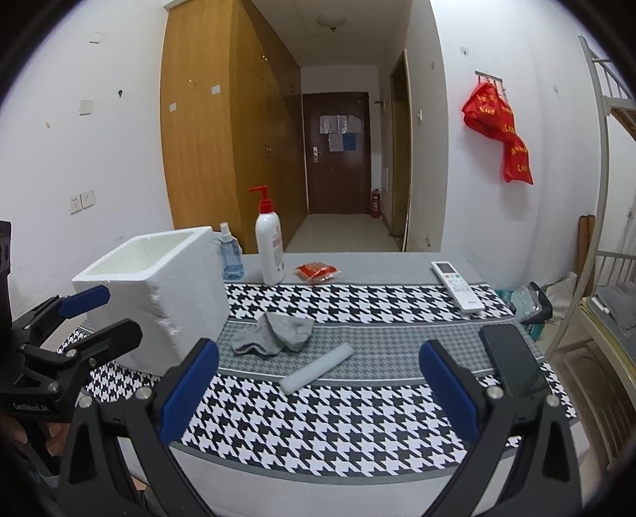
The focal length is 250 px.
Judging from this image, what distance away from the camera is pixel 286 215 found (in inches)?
104.94

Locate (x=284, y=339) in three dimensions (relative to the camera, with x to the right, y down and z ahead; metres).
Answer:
(-0.046, 0.092, 0.319)

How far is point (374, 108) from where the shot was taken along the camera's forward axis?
3.09m

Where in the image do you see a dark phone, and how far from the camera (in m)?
(511, 360), 0.243 m

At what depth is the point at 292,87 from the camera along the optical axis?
8.462 ft

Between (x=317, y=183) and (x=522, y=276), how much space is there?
10.572 ft

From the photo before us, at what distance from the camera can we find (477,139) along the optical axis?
1000 mm

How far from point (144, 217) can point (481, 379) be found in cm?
176.0

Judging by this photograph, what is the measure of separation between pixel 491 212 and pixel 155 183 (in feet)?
7.16

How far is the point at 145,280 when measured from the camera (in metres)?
0.20

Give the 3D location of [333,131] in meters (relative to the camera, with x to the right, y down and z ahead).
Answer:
(0.233, -2.169, 3.353)

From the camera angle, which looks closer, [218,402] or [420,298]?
[218,402]

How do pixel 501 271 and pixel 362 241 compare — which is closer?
pixel 501 271

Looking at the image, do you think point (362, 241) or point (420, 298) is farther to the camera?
point (362, 241)

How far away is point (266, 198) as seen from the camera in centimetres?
44.4

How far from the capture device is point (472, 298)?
37.6 centimetres

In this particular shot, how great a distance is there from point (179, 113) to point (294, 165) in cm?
191.8

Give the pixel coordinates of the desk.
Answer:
(378,265)

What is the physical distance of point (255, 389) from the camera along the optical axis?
269 mm
